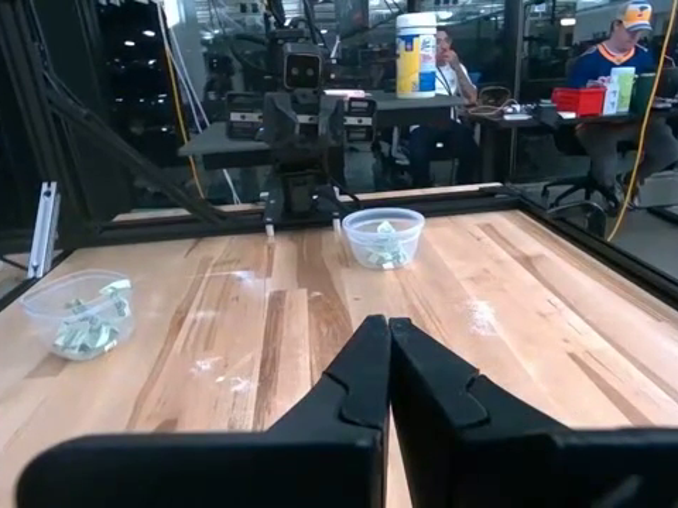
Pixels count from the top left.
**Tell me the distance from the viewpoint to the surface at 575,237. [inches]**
about 23.9 inches

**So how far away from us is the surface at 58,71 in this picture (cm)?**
about 261.0 centimeters

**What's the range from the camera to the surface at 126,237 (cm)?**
about 73.1 centimeters

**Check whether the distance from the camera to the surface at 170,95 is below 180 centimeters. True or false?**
false

